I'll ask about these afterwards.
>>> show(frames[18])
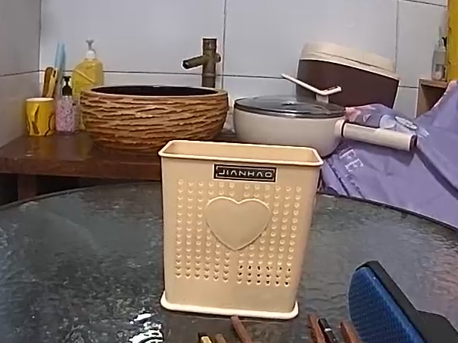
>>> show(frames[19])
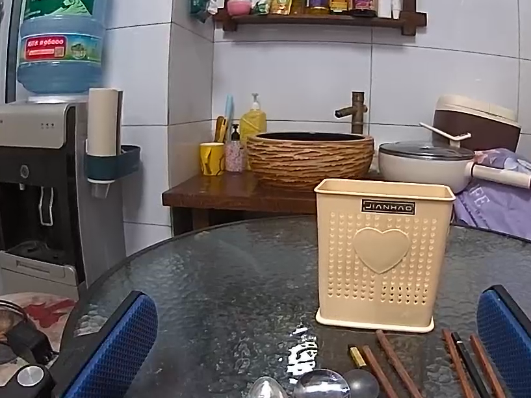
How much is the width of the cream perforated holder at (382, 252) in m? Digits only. 0.129
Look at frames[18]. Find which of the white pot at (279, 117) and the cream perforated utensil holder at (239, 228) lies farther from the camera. white pot
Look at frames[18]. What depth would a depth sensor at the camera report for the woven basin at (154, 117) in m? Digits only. 1.045
